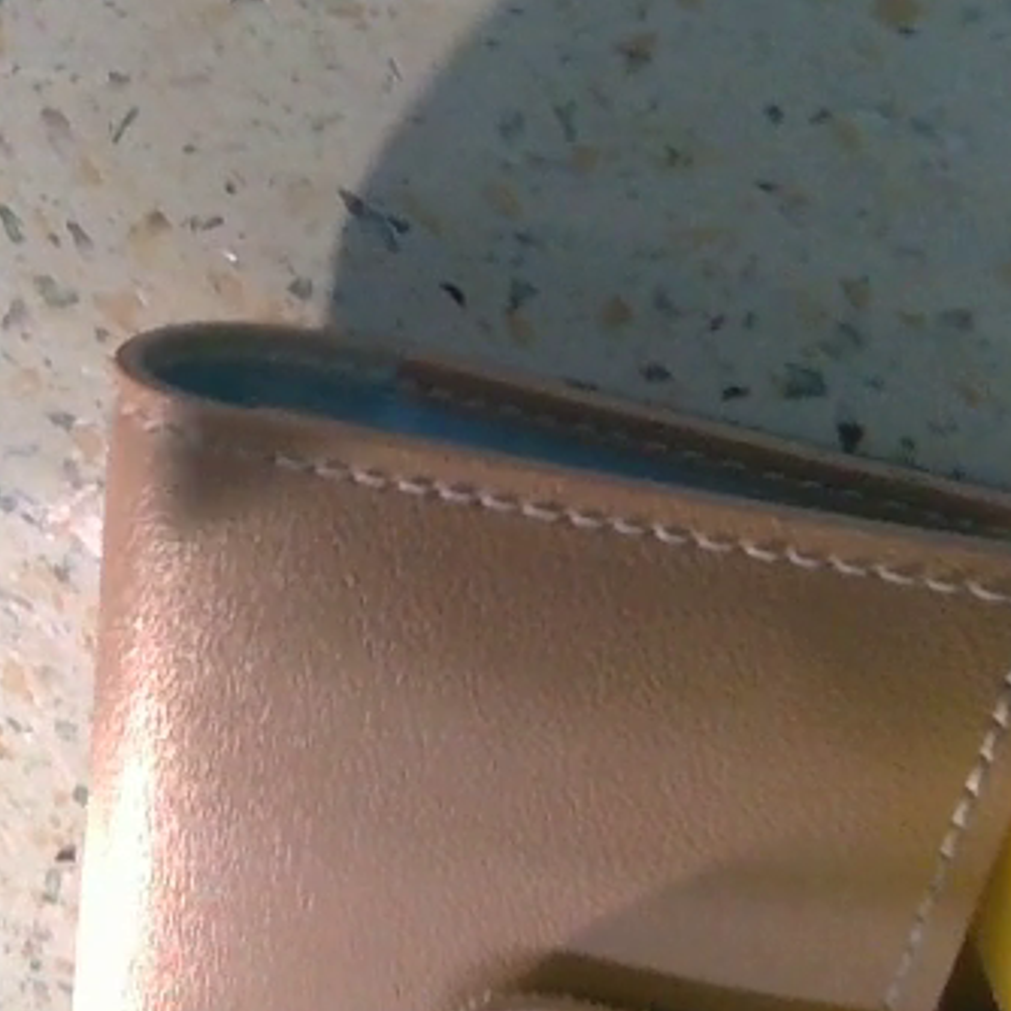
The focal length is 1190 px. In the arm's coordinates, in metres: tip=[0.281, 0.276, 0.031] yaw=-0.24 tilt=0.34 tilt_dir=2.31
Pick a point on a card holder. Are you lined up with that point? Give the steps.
Card holder: pixel (561, 755)
Spot straight below the gripper: (370, 812)
Offset right in the picture ~ 0.015 m
Offset up in the picture ~ 0.007 m
Picture right, in the arm's axes = (cos(yaw), sin(yaw)) = (cos(-0.24), sin(-0.24)) = (0.971, -0.238)
Picture up, in the arm's axes = (-sin(yaw), cos(yaw)) = (0.238, 0.971)
Move = offset right * picture right + offset up * picture up = 0.015 * (0.971, -0.238) + 0.007 * (0.238, 0.971) = (0.016, 0.003) m
New position = tip + move = (0.281, 0.276) + (0.016, 0.003) = (0.297, 0.279) m
Distance to move = sqrt(0.016**2 + 0.003**2) = 0.016 m
Lined up (within 0.02 m)? 0.016 < 0.02, so yes
